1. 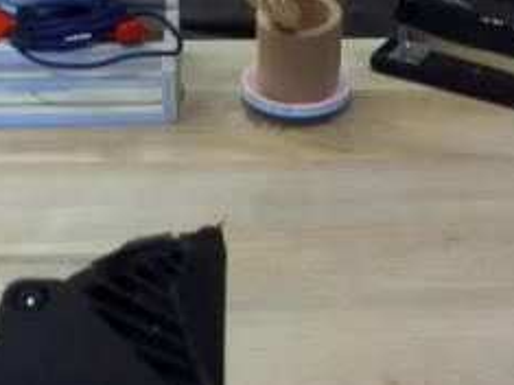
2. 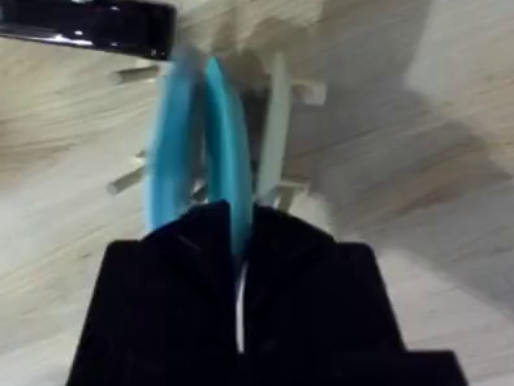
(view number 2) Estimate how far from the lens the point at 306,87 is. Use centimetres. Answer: 30.0 cm
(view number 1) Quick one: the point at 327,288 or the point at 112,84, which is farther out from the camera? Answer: The point at 112,84
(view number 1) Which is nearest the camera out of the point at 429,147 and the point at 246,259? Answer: The point at 246,259
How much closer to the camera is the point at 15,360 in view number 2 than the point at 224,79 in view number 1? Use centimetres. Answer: 18.9 cm
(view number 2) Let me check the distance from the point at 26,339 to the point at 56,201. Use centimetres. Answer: 13.8 cm
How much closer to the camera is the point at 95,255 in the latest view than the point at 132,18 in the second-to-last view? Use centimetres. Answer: 20.4 cm
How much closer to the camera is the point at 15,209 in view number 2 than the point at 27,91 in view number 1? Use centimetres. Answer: 18.6 cm
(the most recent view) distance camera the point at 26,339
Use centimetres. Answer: 41.4 cm
